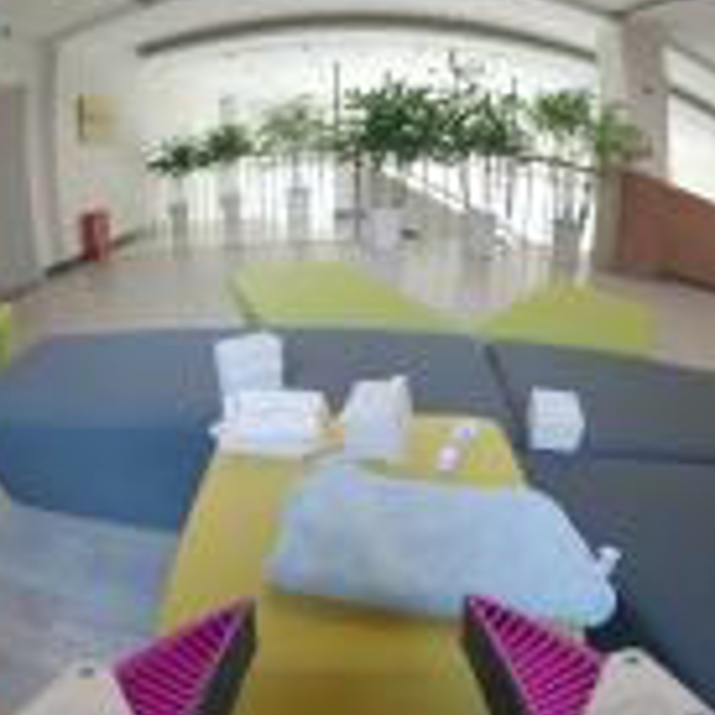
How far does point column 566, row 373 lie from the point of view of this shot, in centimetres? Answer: 96.1 cm
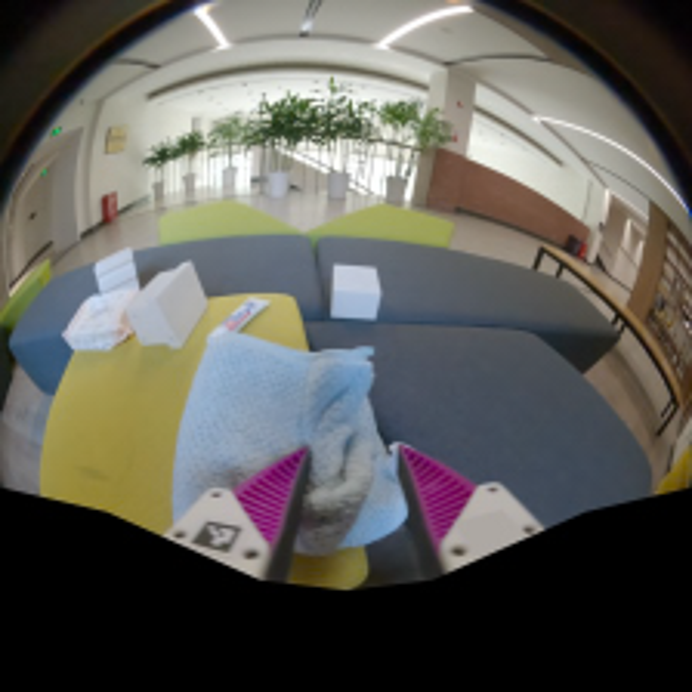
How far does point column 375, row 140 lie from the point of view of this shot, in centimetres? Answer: 323.0 cm
